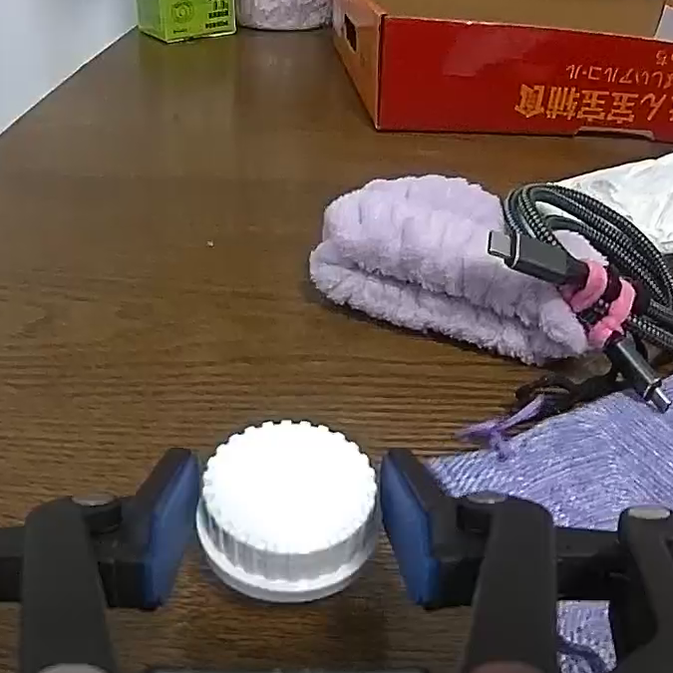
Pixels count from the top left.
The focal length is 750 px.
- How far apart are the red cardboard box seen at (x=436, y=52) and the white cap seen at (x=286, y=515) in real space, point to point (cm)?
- 33.5 centimeters
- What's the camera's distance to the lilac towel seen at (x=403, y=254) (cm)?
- 24.6 centimeters
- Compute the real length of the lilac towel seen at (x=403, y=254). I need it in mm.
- 83 millimeters
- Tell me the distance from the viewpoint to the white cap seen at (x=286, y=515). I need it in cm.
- 13.9 centimeters
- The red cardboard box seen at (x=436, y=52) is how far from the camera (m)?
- 0.410 meters
